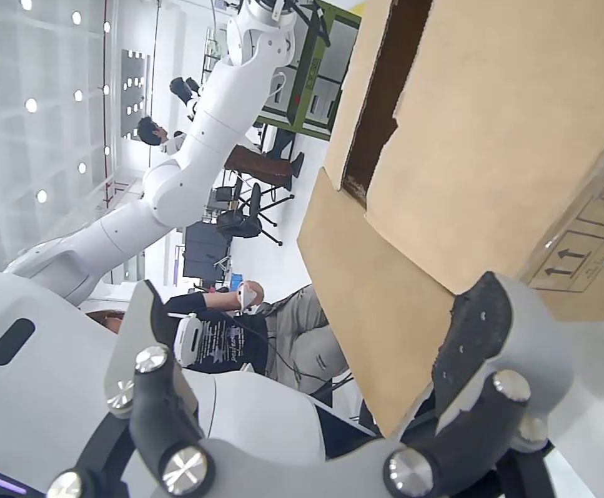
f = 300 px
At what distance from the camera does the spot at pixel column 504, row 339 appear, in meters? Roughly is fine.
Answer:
Close to 0.07 m.
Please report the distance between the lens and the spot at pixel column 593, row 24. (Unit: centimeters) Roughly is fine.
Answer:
It's roughly 11 cm from the lens.
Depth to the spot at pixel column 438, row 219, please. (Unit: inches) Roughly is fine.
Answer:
Roughly 7 in from the viewpoint.
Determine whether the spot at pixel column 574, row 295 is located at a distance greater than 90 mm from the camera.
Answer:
yes
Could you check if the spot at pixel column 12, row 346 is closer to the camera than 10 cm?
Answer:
no
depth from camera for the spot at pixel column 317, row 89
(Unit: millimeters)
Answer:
About 1954 mm from the camera.
